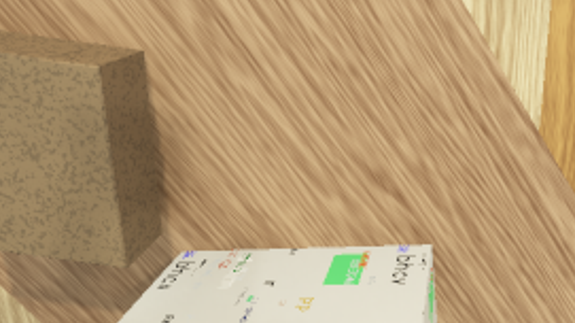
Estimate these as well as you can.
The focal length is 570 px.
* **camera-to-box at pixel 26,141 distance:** 26cm
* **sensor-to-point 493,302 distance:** 27cm
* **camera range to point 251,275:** 27cm
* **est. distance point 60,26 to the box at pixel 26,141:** 5cm
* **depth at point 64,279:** 33cm
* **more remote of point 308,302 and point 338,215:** point 338,215
